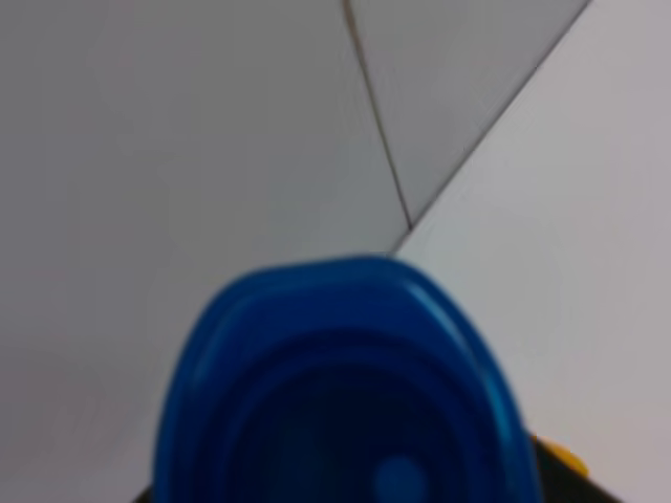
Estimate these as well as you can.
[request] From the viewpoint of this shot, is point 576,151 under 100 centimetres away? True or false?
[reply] true
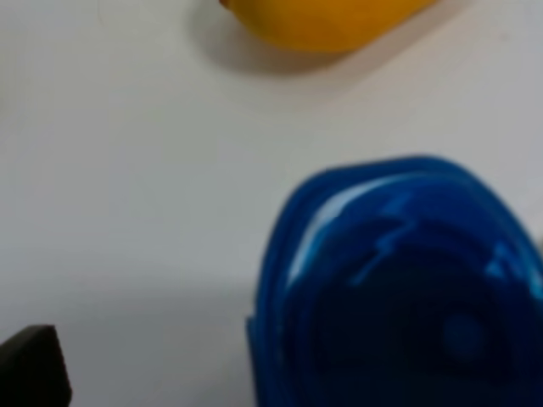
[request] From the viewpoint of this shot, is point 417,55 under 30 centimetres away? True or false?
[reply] true
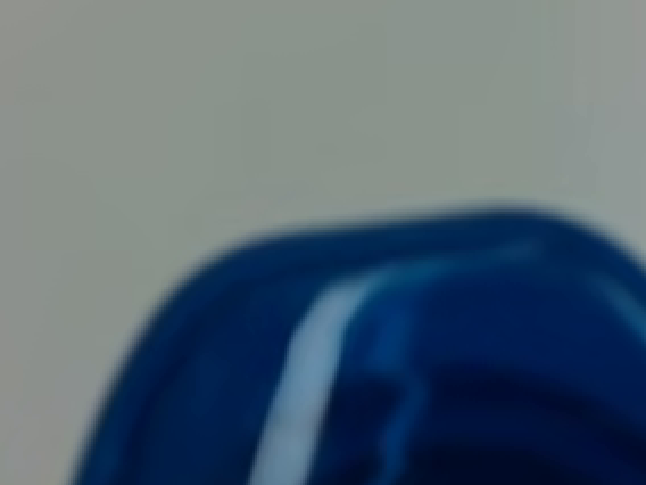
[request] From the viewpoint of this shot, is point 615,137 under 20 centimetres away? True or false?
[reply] false
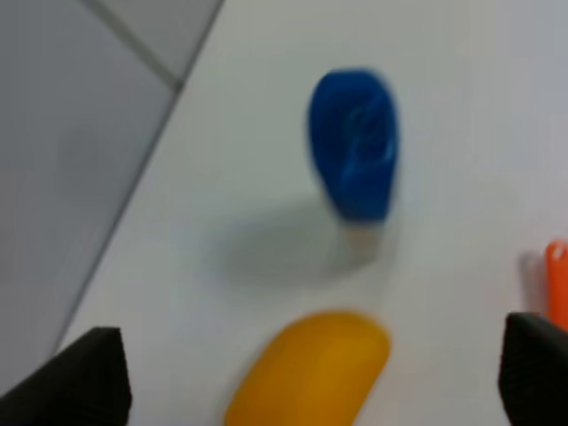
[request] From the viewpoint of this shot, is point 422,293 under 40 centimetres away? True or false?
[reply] true
